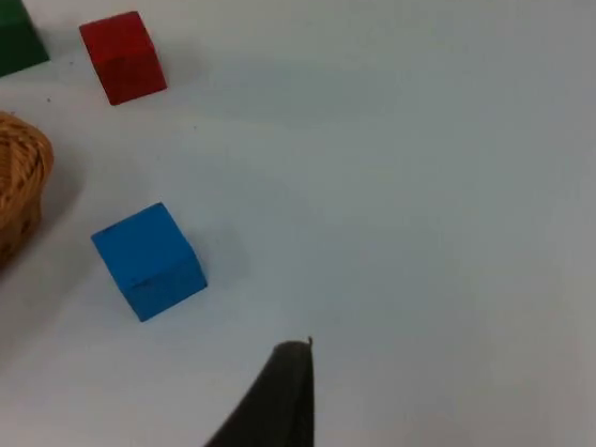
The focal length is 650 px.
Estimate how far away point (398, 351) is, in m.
0.42
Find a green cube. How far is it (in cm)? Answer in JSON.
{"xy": [23, 50], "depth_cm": 55.3}
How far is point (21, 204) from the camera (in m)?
0.41
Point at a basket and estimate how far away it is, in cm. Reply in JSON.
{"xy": [25, 147], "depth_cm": 43.8}
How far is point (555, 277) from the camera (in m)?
0.46
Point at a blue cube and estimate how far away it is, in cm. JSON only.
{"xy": [151, 260], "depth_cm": 40.7}
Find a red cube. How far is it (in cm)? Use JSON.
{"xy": [118, 41], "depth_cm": 51.6}
